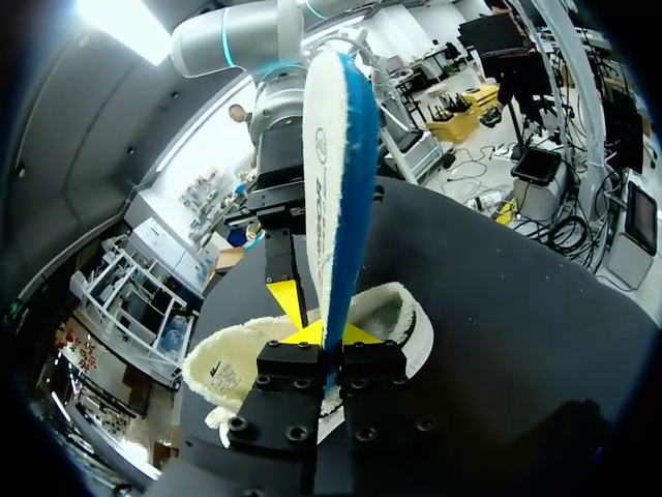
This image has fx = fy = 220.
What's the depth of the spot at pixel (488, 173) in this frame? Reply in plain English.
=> The range from the camera to the spot at pixel (488, 173) is 1220 mm.
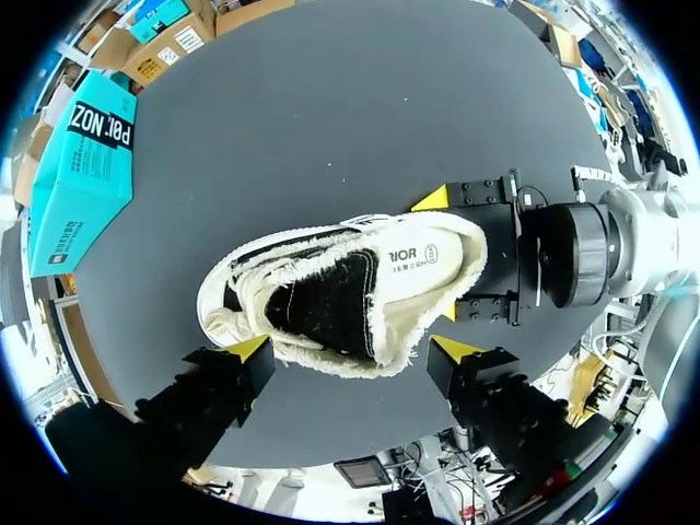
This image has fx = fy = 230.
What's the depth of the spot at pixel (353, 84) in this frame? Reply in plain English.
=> The range from the camera to the spot at pixel (353, 84) is 207 mm.
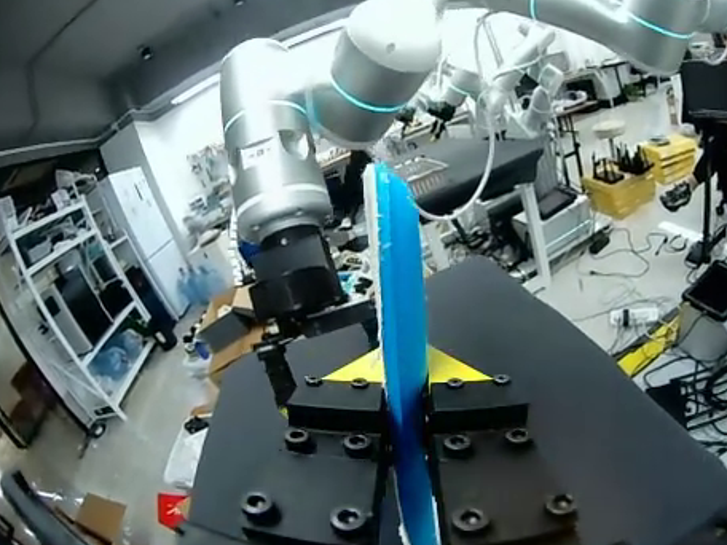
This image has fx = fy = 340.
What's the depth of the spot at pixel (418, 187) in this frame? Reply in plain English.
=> The range from the camera to the spot at pixel (418, 187) is 1324 mm.
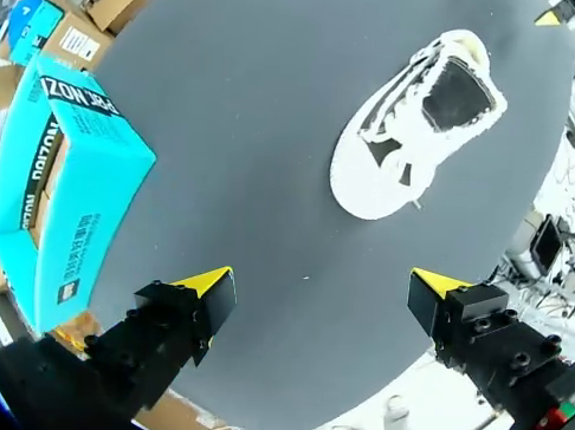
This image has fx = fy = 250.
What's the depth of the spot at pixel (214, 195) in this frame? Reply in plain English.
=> The range from the camera to the spot at pixel (214, 195) is 281 mm.
